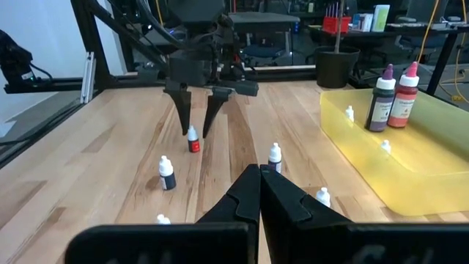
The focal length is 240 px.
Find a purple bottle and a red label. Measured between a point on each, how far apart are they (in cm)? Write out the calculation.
Purple bottle: at (383, 91), depth ~ 41.1 cm
Red label: at (196, 146), depth ~ 40.0 cm
Gap across the image ~ 33.7 cm
Depth gap = 41.1 - 40.0 = 1.1 cm
Distance = sqrt(gap across the image**2 + depth gap**2) = sqrt(33.7**2 + 1.1**2) = 33.7 cm
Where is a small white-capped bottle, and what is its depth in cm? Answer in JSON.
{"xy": [275, 150], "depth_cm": 33.2}
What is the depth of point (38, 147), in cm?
43.5
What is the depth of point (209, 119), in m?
0.376
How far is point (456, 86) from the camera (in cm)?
270.5
